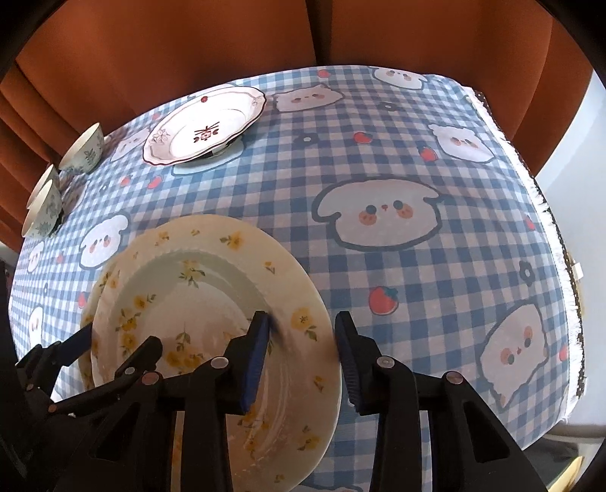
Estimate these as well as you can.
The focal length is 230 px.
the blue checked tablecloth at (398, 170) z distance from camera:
8.3 inches
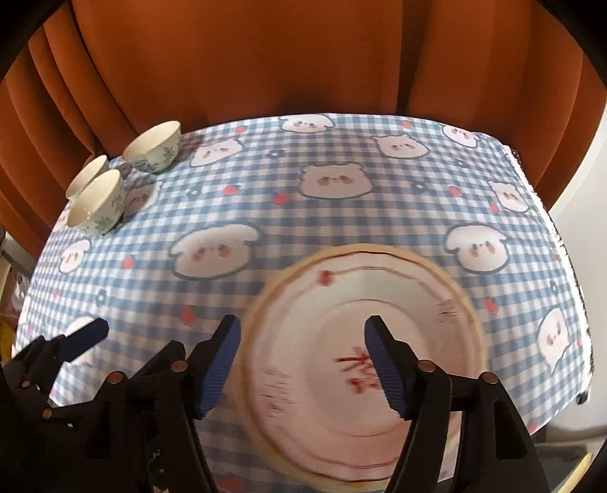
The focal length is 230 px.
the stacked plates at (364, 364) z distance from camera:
6.5 inches
